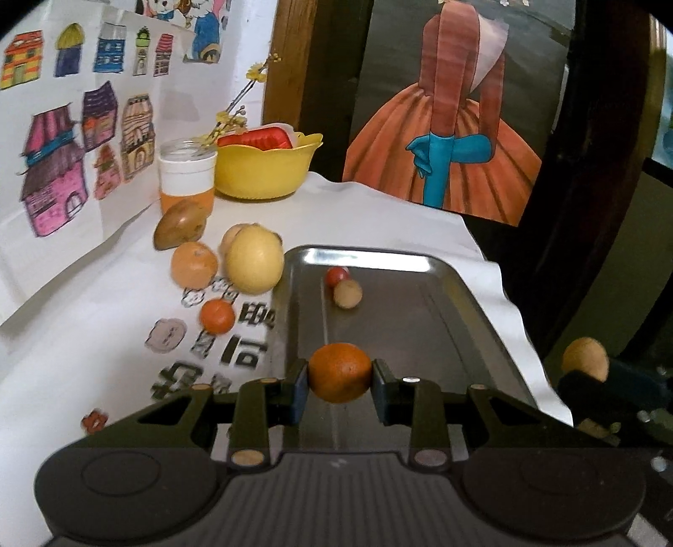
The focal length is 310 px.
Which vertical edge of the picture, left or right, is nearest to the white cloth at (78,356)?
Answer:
left
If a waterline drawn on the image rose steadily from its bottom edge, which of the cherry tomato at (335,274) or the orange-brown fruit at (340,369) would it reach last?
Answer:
the cherry tomato
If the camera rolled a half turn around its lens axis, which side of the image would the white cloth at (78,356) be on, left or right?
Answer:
right
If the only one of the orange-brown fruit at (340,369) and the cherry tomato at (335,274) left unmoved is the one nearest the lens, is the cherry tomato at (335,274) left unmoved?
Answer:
no
